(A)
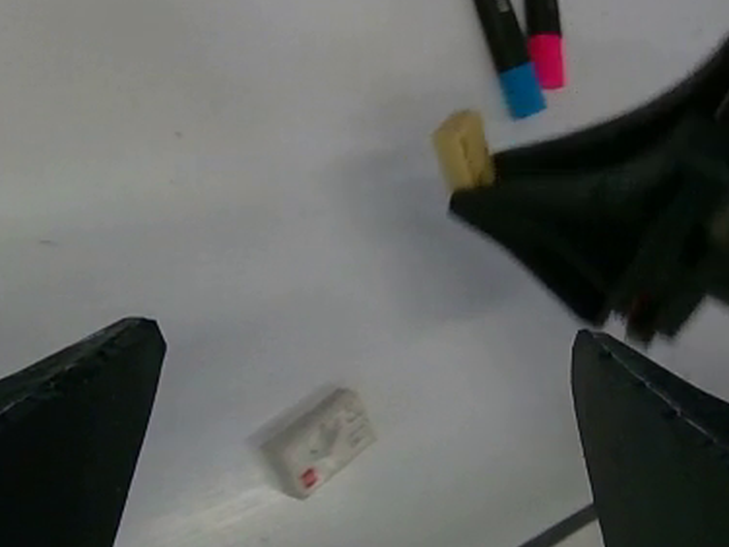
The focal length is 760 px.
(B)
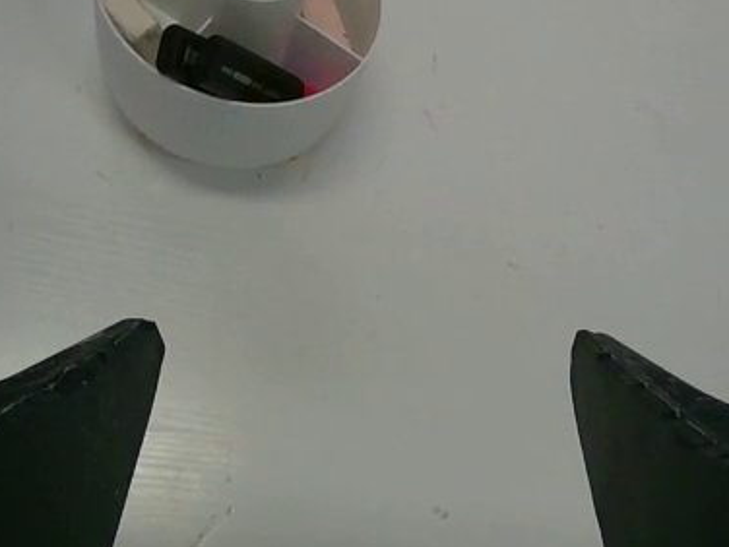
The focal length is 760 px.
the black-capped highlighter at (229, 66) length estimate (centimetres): 7.5
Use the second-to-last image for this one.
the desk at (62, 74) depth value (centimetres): 32.5
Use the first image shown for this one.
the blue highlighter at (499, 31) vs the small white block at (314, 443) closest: small white block
